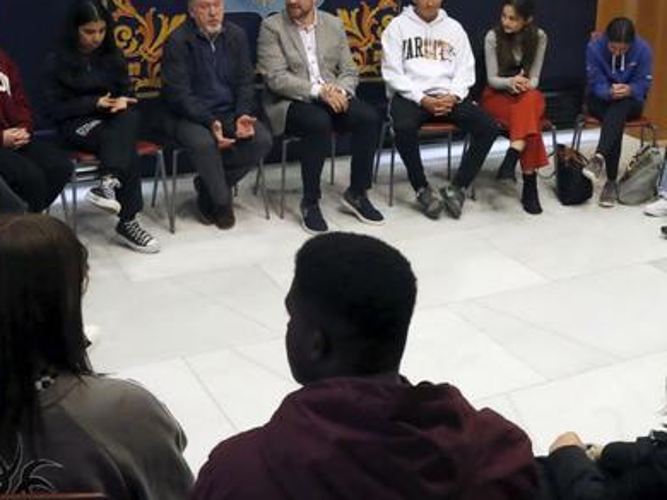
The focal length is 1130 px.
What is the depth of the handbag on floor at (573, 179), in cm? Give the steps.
Opposite edges: (568, 147), (569, 206)
Real span ≈ 32.0 cm
Span in the image = √((569 - 568)² + (206 - 147)²) = 59 px
Depth = focal length · real span / span in the image = 1130 · 32.0 / 59 = 612.9 cm
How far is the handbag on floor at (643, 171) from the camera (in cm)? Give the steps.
Opposite edges: (647, 144), (633, 206)
Real span ≈ 34.3 cm
Span in the image = √((647 - 633)² + (206 - 144)²) = 64 px
Depth = focal length · real span / span in the image = 1130 · 34.3 / 64 = 605.6 cm
